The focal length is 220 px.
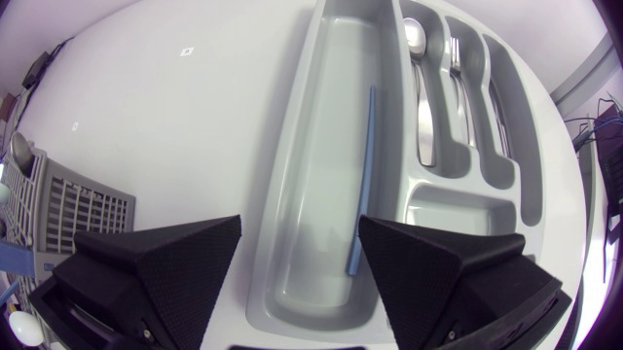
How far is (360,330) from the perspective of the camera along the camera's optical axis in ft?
0.37

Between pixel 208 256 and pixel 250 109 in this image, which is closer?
pixel 208 256

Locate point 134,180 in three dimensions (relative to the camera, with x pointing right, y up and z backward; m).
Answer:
(-0.174, -0.017, -0.181)

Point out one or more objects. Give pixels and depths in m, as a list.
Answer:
- metal spoon (421, 97): 0.201 m
- thin blue stick-shaped utensil (368, 165): 0.181 m
- metal fork (458, 68): 0.220 m

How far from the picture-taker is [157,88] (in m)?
0.22

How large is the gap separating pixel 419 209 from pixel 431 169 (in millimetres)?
46

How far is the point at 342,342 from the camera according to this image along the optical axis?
0.11 metres

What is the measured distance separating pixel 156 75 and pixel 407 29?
32.5 cm

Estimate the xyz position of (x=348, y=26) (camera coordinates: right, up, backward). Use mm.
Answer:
(61, 180, -245)

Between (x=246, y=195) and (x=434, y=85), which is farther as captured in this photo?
(x=434, y=85)

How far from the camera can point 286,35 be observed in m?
0.24

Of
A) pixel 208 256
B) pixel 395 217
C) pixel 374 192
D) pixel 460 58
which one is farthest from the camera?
pixel 460 58

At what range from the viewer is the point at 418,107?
19.8cm

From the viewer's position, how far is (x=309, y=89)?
17.0 cm

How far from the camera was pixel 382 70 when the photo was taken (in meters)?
0.21

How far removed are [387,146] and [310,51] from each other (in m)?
0.10

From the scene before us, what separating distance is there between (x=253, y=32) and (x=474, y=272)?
0.998 ft

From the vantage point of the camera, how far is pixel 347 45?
9.17 inches
